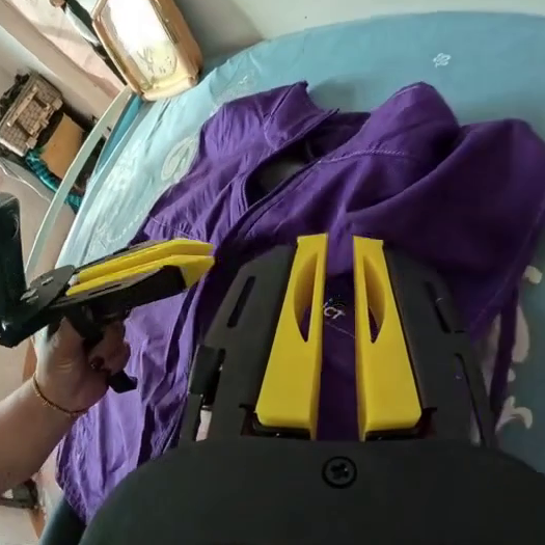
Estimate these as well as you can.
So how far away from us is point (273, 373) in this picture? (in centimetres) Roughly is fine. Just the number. 7
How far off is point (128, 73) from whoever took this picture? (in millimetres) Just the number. 846
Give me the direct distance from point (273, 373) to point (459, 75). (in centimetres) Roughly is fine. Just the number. 39
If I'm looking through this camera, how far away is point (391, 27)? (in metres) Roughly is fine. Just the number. 0.35
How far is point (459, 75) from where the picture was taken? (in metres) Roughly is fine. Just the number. 0.25
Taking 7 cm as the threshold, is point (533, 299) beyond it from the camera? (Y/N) Y
